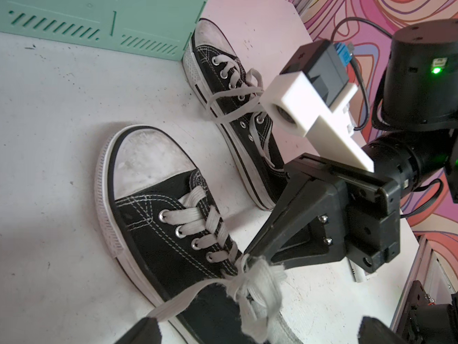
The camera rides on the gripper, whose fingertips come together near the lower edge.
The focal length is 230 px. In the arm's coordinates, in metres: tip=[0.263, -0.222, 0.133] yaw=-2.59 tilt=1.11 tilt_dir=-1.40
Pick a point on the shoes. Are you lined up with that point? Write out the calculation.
Shoes: at (233, 103)
Going straight down, the gripper lands at: (163, 335)
Offset right in the picture ≈ 0.026 m
Offset up in the picture ≈ 0.226 m
Picture right, in the arm's axes = (cos(yaw), sin(yaw)) = (cos(-2.59), sin(-2.59)) = (-0.852, -0.524)
Picture up, in the arm's axes = (-sin(yaw), cos(yaw)) = (0.524, -0.852)
Move = offset right × picture right + offset up × picture up = 0.026 × (-0.852, -0.524) + 0.226 × (0.524, -0.852) = (0.096, -0.206) m
New position = tip + move = (0.263, -0.222) + (0.096, -0.206) = (0.359, -0.428) m
Length of the move = √(0.096² + (-0.206)²) = 0.227 m
Lined up (within 0.02 m)? 0.227 ≥ 0.02, so no
